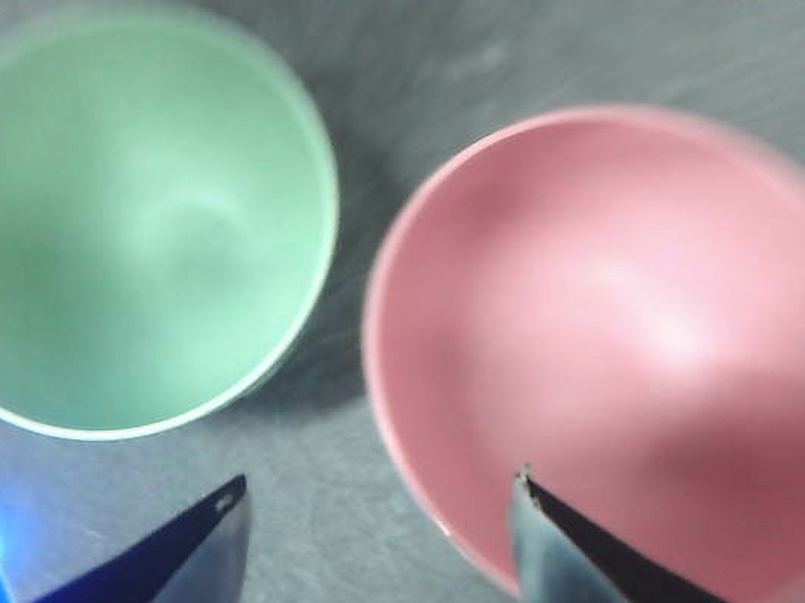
For the fingertips to be even with the green bowl @ (115,208), the arm must advance 7.4 inches.
Depth aside, aligning with the green bowl @ (115,208) needs a move of 4.5 inches left and 1.0 inches up.
